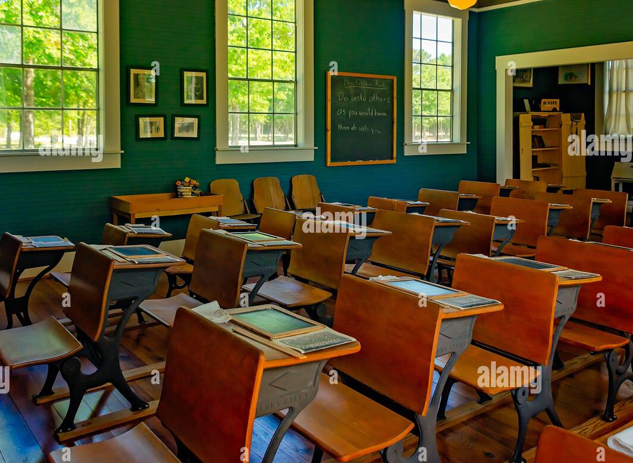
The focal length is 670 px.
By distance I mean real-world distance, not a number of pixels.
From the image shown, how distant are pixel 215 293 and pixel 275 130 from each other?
491 cm

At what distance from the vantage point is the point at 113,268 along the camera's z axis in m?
3.06

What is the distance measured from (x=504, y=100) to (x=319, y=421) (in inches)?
339

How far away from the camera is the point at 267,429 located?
3092mm

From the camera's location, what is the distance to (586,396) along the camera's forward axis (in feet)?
11.4

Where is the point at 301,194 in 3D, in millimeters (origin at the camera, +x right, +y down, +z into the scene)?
(-185, -455, 8244)

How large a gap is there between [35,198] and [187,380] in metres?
5.06

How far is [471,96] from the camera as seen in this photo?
1024 cm

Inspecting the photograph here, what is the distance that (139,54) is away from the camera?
6.97 m

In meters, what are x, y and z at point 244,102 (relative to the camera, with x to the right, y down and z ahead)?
(-0.84, -1.51, 7.92)

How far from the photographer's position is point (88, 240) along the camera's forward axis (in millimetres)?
6830

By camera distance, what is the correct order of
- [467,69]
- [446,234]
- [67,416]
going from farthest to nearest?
1. [467,69]
2. [446,234]
3. [67,416]

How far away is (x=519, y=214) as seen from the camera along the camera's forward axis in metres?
5.62

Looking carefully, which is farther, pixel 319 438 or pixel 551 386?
pixel 551 386

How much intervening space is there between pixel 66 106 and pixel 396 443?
5.55m

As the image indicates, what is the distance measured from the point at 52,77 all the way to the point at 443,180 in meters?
5.70

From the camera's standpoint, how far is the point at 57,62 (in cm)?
657

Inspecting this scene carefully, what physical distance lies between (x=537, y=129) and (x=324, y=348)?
416 inches

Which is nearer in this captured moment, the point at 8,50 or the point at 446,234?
the point at 446,234

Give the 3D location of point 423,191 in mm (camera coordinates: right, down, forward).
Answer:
(1122, -418, 6976)

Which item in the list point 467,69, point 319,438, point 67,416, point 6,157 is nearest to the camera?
point 319,438

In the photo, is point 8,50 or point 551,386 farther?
point 8,50

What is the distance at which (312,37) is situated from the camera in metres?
8.24
